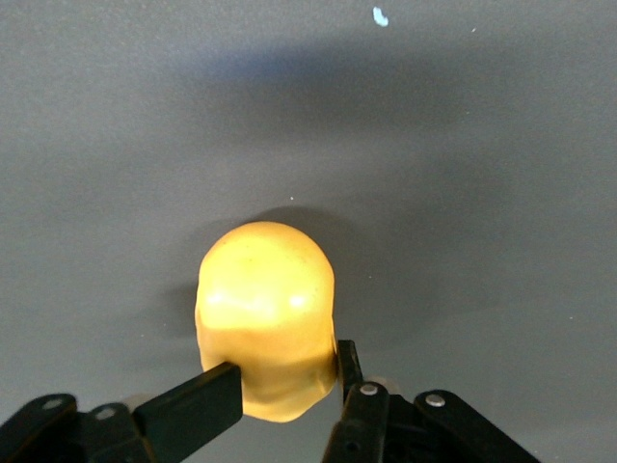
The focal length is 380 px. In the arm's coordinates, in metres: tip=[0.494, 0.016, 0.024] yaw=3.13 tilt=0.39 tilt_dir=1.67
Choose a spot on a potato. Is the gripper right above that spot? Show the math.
Potato: pixel (265, 313)
Going straight down, the gripper lands at: (288, 377)
Error right in the picture ~ -0.006 m
Error up in the picture ~ 0.046 m
Picture right, in the arm's axes = (cos(yaw), sin(yaw)) = (cos(3.13), sin(3.13)) = (-1.000, 0.012)
Picture up, in the arm's axes = (-sin(yaw), cos(yaw)) = (-0.012, -1.000)
Move = error right * picture right + error up * picture up = -0.006 * (-1.000, 0.012) + 0.046 * (-0.012, -1.000) = (0.005, -0.046) m
Target = tip + move = (0.494, 0.016) + (0.005, -0.046) = (0.499, -0.030) m
Length of the move = sqrt(0.005**2 + (-0.046)**2) = 0.046 m
Lined up (within 0.02 m)? 0.046 >= 0.02, so no
